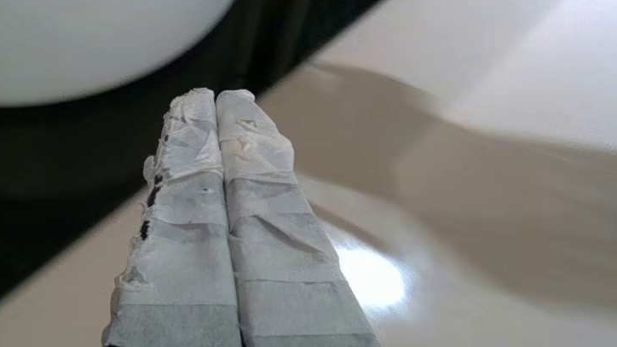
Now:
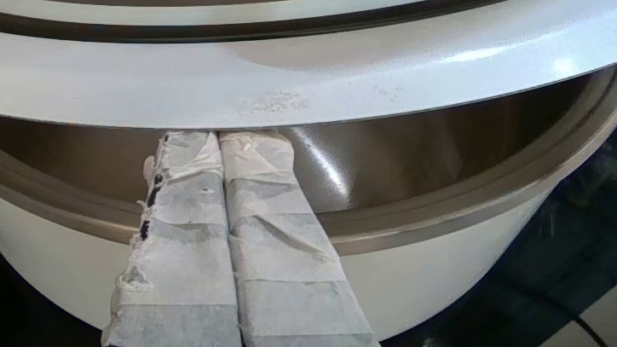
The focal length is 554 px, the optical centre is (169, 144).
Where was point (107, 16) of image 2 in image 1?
out of view
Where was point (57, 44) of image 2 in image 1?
out of view
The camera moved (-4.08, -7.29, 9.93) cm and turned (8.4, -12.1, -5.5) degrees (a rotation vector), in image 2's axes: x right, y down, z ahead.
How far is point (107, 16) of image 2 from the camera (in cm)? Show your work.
Match in image 1: out of view, so can't triangulate
Estimated depth: about 13.1 cm
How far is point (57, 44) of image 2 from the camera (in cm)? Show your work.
Match in image 1: out of view, so can't triangulate
Estimated depth: about 12.6 cm
